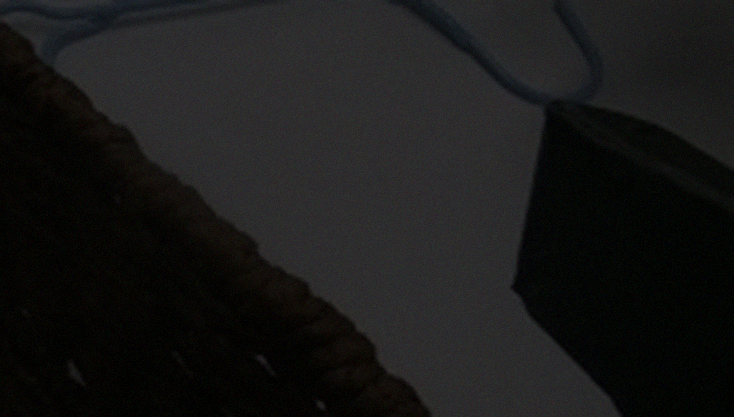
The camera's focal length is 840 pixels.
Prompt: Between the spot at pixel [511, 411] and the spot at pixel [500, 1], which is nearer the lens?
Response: The spot at pixel [511, 411].

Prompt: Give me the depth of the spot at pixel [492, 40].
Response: 36 cm.

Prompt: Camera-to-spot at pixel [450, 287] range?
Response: 28 cm.

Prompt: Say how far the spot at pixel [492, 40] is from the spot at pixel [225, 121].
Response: 12 cm.

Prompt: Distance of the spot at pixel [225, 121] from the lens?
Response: 29 cm.

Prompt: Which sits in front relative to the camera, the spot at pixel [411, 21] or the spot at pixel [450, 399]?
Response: The spot at pixel [450, 399].

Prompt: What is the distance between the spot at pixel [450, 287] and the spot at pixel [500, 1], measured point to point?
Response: 15 cm.

